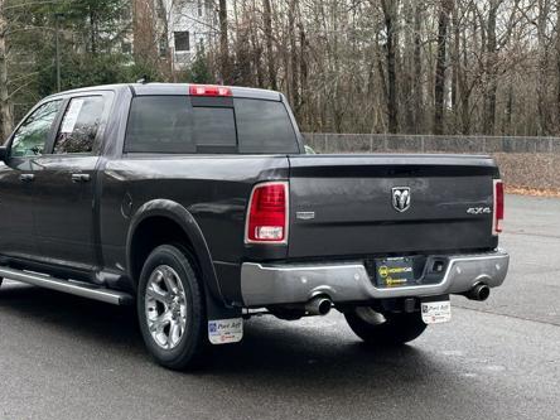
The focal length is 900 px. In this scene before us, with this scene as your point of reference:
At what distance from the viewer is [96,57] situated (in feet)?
158

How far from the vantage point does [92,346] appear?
7014 millimetres

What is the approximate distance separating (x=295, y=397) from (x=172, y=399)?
79cm

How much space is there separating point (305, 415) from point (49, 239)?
3.20 meters

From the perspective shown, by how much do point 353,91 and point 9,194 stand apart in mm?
37591

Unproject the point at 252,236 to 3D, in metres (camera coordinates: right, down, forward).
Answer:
(-0.17, 0.16, 5.47)

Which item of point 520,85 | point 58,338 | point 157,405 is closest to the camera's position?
point 157,405

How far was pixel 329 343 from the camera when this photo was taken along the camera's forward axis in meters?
7.32

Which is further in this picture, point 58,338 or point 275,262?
point 58,338

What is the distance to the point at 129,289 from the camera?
6.78 m

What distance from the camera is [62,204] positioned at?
7.35 m

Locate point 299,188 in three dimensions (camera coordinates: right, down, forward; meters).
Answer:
(0.12, -0.13, 5.46)

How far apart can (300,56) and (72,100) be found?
3409 cm

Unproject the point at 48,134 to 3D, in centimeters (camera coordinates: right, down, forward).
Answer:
(-205, -67, 787)

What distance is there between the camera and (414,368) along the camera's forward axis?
6.55 meters

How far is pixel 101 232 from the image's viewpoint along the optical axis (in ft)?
22.6

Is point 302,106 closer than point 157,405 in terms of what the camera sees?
No

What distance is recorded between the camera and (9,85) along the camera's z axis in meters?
40.5

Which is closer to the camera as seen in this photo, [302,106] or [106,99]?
[106,99]

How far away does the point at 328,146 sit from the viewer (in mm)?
37010

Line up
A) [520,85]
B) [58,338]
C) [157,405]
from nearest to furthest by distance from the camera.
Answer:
[157,405], [58,338], [520,85]

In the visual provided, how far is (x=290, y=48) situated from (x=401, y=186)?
37.0 m

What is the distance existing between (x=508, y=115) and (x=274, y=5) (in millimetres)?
13724
